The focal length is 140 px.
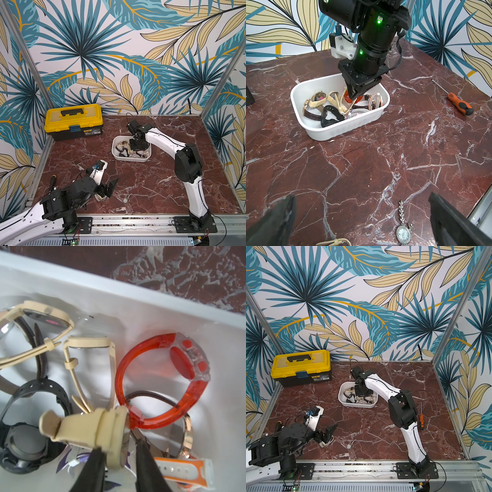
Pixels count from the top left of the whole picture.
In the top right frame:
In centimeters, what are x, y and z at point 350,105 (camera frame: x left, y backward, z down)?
(5.4, -40.0, -4.7)

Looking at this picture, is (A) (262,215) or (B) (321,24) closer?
(A) (262,215)

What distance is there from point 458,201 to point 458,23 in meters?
0.68

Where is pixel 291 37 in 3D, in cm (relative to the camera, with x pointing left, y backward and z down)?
(30.5, -52.4, -31.5)

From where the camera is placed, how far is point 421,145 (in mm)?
391

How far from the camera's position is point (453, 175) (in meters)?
0.36

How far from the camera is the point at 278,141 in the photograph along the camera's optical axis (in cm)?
32.5

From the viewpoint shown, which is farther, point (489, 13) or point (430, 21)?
point (430, 21)

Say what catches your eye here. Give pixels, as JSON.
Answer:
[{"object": "beige watch", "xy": [334, 241]}]

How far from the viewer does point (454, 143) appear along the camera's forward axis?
1.366ft

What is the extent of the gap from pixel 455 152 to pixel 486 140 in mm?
133

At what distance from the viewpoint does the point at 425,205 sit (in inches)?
11.90

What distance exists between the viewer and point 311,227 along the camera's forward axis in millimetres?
245

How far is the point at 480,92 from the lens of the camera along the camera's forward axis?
601 mm

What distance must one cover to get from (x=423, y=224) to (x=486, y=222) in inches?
5.59

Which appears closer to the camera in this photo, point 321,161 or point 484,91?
point 321,161

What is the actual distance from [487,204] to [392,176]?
22.1cm

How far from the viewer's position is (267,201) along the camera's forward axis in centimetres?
25.5
